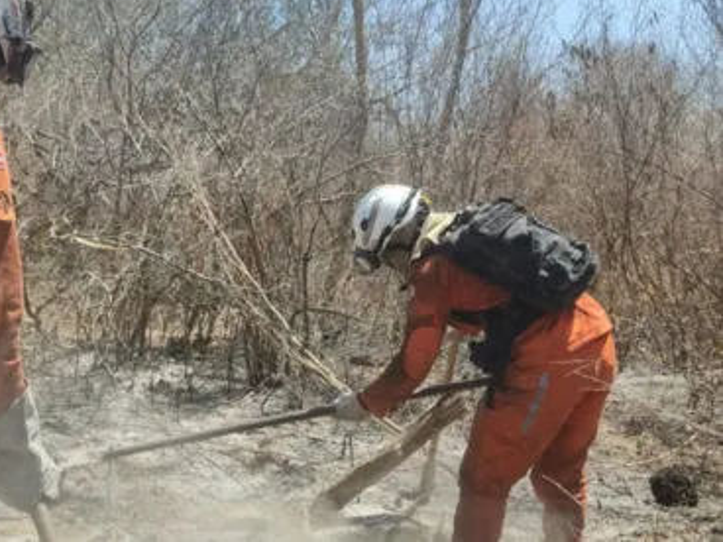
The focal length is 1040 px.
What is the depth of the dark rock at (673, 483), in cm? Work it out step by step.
Edges: (648, 484), (697, 484)
True size ≈ 26.6 cm
Apparent size = 697 − 648 = 49 px
Distance from the camera = focal length × true size ÷ apparent size = 1040 × 26.6 ÷ 49 = 564.6 cm
